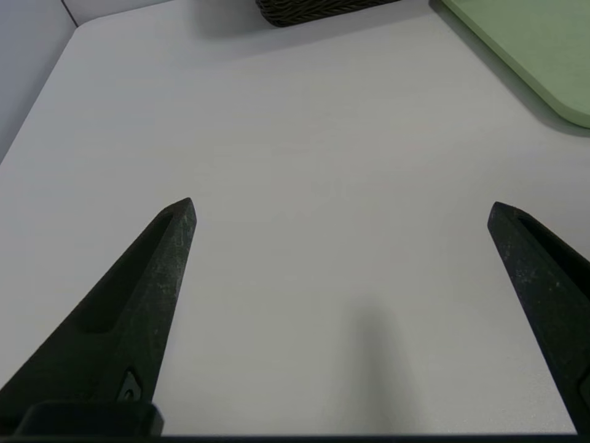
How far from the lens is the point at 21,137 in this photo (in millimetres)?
375

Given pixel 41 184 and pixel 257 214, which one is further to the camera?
pixel 41 184

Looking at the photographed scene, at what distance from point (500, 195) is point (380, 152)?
82 mm

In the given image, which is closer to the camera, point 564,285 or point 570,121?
point 564,285

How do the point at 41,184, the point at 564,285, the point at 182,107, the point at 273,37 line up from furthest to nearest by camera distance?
1. the point at 273,37
2. the point at 182,107
3. the point at 41,184
4. the point at 564,285

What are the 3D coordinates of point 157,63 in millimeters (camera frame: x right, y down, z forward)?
(-145, -167, 423)

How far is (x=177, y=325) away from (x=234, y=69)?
0.267 meters

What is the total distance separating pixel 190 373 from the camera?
0.195 metres

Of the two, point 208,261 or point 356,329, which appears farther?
point 208,261

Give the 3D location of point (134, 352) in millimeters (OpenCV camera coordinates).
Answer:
(-32, 26, 79)

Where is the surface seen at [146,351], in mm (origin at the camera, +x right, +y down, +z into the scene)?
(-32, 28, 86)

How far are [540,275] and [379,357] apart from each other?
103 mm

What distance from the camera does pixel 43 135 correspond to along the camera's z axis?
14.62 inches

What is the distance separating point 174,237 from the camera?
10.6 centimetres

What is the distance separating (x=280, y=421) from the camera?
0.172 meters

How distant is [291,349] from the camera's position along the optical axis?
7.58 inches

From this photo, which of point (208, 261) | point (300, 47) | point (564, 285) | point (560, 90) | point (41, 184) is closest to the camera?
point (564, 285)

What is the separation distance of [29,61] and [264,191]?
1.150 ft

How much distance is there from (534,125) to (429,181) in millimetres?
87

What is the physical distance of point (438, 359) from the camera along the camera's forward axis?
0.176 meters

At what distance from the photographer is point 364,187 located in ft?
0.829

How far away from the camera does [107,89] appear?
407 millimetres

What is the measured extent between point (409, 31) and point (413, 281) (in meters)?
0.276
